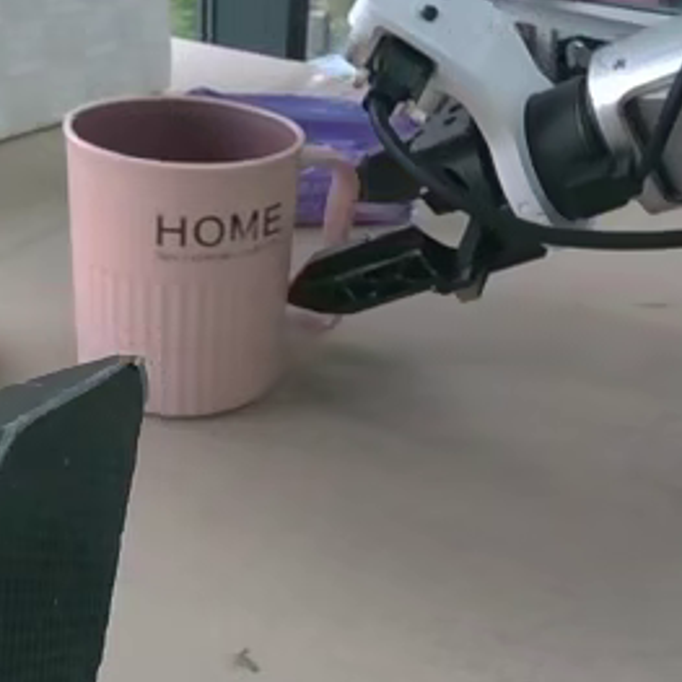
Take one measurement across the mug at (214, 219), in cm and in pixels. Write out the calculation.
Actual span ≈ 10.7 cm
Edges: (209, 99), (224, 410)
Apparent span = sqrt((224 - 209)^2 + (410 - 99)^2) = 311 px
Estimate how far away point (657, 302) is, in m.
0.471
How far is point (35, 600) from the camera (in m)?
0.074
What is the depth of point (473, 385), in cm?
38.7
